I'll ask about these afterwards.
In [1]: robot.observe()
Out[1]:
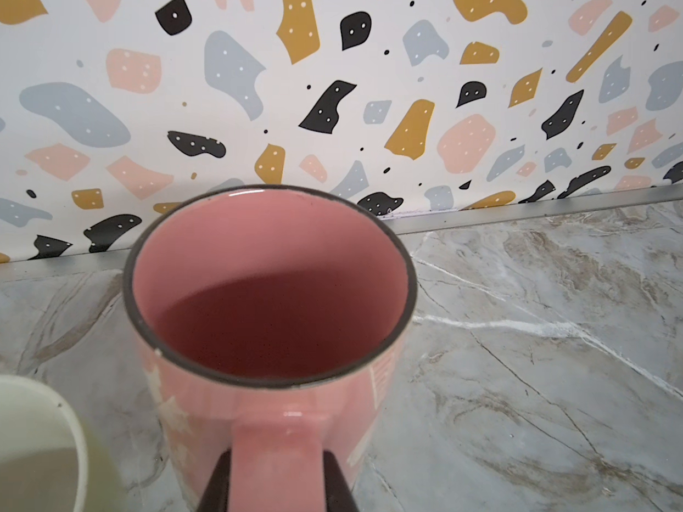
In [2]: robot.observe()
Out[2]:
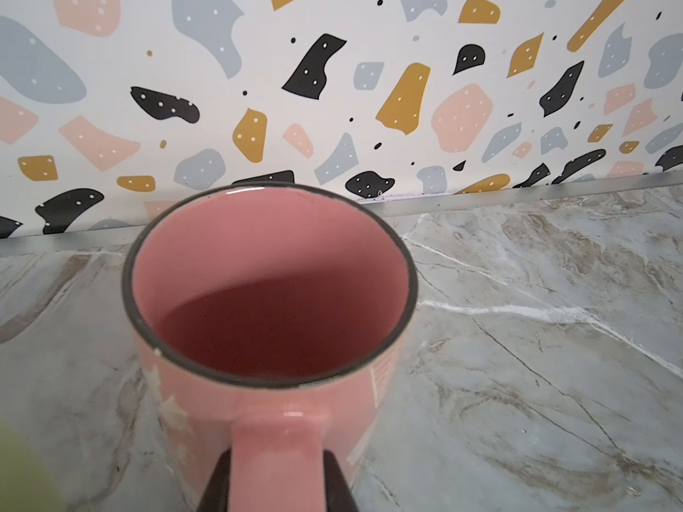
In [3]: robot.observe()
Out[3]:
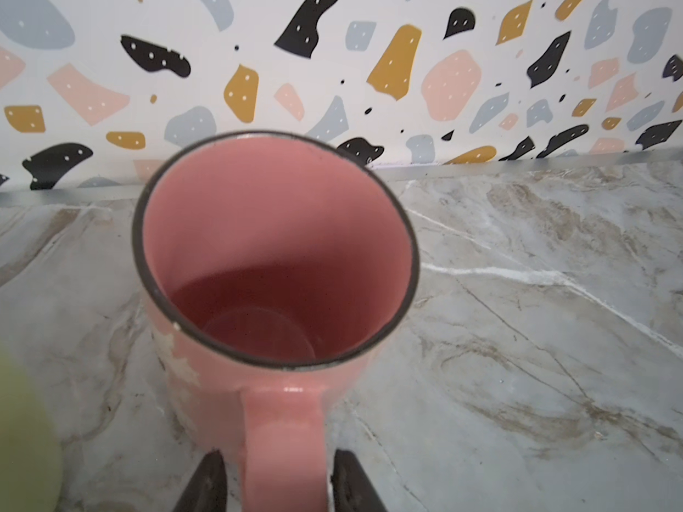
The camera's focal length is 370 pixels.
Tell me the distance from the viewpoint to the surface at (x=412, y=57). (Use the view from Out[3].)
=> It's roughly 30.6 cm from the lens.
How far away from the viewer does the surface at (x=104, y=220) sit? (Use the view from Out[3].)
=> Close to 23.0 cm.
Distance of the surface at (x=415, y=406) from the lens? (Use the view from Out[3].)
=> Estimated at 21.9 cm.
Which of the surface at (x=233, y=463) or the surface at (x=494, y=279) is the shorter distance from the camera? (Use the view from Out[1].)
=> Going with the surface at (x=233, y=463).
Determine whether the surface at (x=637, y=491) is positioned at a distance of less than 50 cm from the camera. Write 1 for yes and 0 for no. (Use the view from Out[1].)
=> 1
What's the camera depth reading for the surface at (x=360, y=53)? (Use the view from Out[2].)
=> Close to 26.0 cm.
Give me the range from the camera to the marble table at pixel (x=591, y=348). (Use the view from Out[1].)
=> Roughly 32.6 cm.
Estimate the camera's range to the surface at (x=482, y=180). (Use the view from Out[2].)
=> Its depth is about 40.9 cm.
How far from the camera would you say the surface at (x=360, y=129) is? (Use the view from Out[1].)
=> I'd estimate 31.1 cm.
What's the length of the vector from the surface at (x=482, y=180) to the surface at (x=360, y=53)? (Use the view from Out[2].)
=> Close to 20.5 cm.
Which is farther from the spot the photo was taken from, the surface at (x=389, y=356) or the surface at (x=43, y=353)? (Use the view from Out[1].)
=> The surface at (x=43, y=353), I'd say.
